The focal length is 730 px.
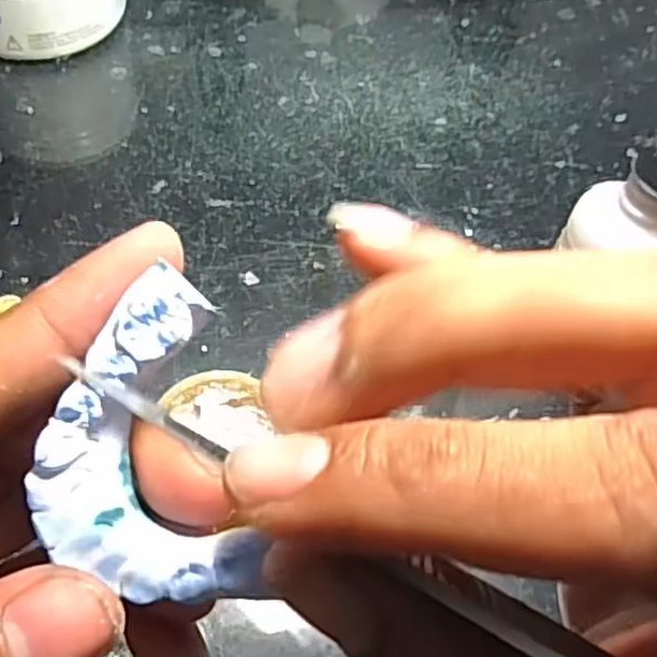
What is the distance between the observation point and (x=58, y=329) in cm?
11.2

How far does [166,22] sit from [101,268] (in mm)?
312

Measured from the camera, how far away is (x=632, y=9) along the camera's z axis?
44.0cm

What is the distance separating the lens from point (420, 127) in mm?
366

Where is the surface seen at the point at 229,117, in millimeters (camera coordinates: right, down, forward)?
(-50, -101, 352)

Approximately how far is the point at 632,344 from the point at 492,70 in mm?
335

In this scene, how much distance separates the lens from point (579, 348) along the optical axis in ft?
0.306

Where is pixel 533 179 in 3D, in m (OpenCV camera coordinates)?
(0.093, -0.069, 0.355)

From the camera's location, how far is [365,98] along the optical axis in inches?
14.69

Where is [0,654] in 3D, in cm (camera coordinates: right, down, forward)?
(-4.6, 4.5, 9.4)

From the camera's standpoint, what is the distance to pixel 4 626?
0.096m

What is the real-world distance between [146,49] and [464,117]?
0.164 meters

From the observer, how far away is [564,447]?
84 millimetres

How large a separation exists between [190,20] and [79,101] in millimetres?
82

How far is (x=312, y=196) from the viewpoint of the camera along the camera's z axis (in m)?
0.331

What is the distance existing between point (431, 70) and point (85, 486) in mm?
333

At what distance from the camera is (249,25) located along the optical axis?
0.393 m
